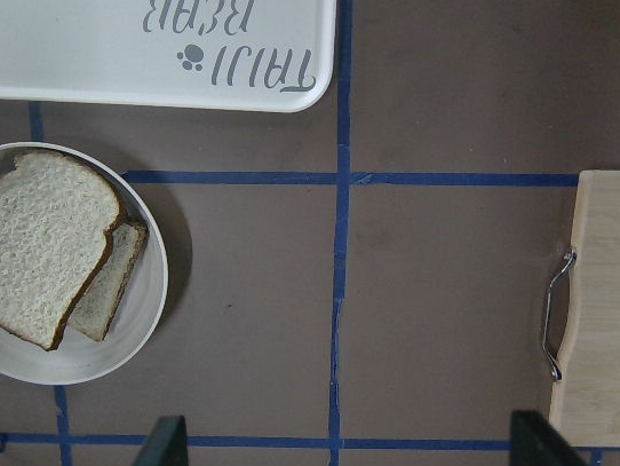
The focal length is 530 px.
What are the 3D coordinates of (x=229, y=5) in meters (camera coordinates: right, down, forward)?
(-0.061, -0.171, 0.400)

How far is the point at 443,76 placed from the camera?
411 mm

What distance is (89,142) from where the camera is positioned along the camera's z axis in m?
0.426

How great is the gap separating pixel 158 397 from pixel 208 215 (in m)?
0.171

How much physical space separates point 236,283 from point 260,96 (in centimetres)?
15.4

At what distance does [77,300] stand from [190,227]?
4.06 inches

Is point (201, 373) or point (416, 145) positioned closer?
point (416, 145)

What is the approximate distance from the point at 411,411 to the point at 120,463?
0.268 meters

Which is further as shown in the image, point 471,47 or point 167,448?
point 471,47

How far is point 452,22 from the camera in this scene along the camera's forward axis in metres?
0.403

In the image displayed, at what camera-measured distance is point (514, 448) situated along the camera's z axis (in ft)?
0.468

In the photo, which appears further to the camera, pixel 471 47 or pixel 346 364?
pixel 346 364

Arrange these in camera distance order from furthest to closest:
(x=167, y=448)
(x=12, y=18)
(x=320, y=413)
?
(x=320, y=413) > (x=12, y=18) > (x=167, y=448)

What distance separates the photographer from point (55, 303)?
15.74 inches

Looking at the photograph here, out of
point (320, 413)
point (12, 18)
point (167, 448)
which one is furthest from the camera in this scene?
point (320, 413)

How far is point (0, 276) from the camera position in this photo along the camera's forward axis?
1.310ft

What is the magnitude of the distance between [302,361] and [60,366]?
0.205m

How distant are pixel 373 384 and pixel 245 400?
11.4 cm

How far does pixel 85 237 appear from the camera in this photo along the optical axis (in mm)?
402

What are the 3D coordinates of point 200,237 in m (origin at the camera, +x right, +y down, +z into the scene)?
(-0.090, 0.004, 0.440)

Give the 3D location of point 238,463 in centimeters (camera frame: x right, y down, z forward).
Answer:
(-6.5, 20.9, 48.2)

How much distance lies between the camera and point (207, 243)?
1.446 feet

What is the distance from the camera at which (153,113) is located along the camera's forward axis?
0.420 metres
